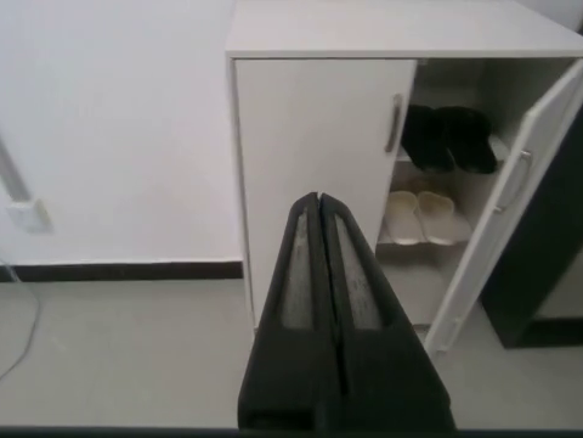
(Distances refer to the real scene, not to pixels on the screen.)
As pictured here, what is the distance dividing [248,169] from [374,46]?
8.86 inches

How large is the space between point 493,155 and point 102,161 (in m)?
0.75

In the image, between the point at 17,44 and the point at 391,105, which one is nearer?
the point at 391,105

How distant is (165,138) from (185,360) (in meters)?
0.51

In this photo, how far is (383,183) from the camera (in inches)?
23.64

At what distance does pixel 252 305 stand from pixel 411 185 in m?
0.44

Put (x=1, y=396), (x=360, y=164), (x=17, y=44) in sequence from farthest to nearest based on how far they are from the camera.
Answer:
(x=1, y=396)
(x=17, y=44)
(x=360, y=164)

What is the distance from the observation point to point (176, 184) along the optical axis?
2.902 ft

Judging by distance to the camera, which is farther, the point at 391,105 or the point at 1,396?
the point at 1,396

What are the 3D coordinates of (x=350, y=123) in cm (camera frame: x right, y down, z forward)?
(7.7, -12.6, 52.8)

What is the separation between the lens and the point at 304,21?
54.5cm

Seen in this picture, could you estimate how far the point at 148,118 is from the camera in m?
0.78

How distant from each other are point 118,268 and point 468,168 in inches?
34.42

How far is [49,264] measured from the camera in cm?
102.9

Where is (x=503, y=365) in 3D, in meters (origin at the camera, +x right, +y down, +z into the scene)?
(0.503, 0.348, 0.939)

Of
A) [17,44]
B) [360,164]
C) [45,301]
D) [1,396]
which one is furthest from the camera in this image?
[45,301]

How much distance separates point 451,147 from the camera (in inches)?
26.29

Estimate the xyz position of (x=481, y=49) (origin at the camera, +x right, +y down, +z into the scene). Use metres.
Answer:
(0.226, -0.202, 0.476)

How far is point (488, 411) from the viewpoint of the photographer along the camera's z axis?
2.821ft

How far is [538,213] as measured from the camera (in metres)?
0.81

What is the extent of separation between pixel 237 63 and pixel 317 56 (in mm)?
93

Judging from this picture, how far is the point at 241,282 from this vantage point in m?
1.08
